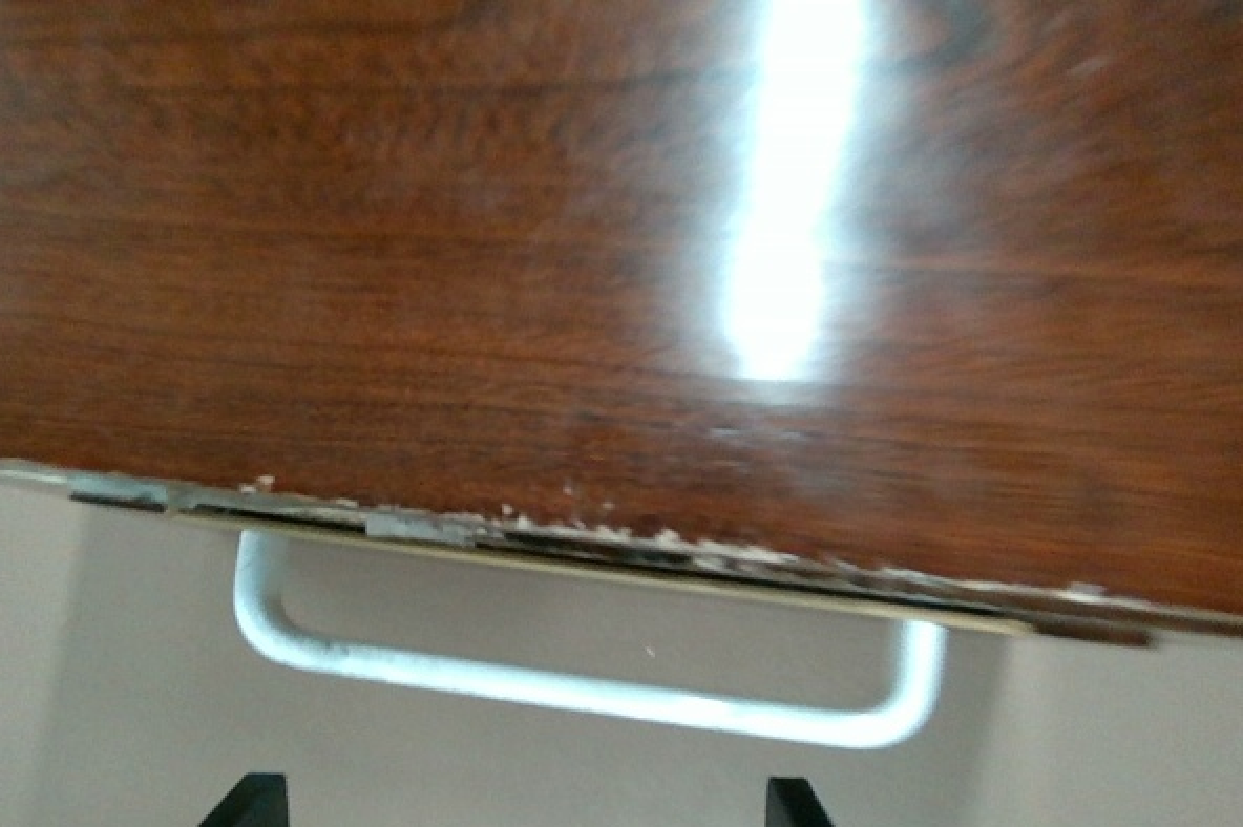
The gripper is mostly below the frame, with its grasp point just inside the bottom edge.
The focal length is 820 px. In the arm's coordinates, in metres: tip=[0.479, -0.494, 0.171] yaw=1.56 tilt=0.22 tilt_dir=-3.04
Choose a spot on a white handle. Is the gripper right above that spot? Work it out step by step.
White handle: pixel (269, 630)
Spot straight below the gripper: (566, 715)
Error right in the picture ≈ -0.062 m
Error up in the picture ≈ 0.039 m
Picture right, in the arm's axes = (cos(yaw), sin(yaw)) = (cos(1.56), sin(1.56)) = (0.011, 1.000)
Picture up, in the arm's axes = (-sin(yaw), cos(yaw)) = (-1.000, 0.011)
Move = error right × picture right + error up × picture up = -0.062 × (0.011, 1.000) + 0.039 × (-1.000, 0.011) = (-0.040, -0.062) m
Target = tip + move = (0.479, -0.494) + (-0.040, -0.062) = (0.439, -0.556) m
Length of the move = √((-0.040)² + (-0.062)²) = 0.074 m
Lined up (within 0.02 m)? 0.074 ≥ 0.02, so no
